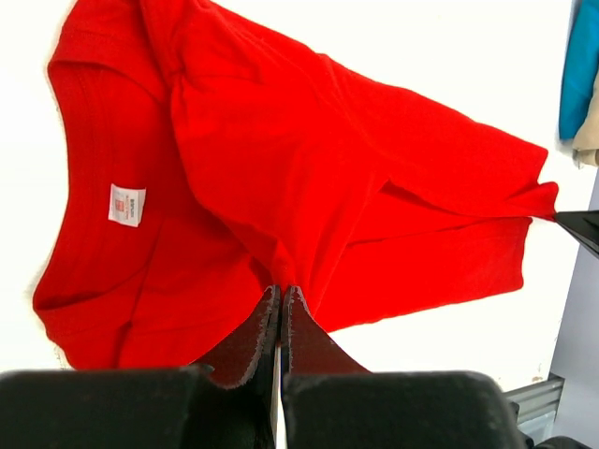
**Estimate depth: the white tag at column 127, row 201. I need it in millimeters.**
Estimated at 241 mm.

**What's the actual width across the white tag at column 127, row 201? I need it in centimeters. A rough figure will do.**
2 cm

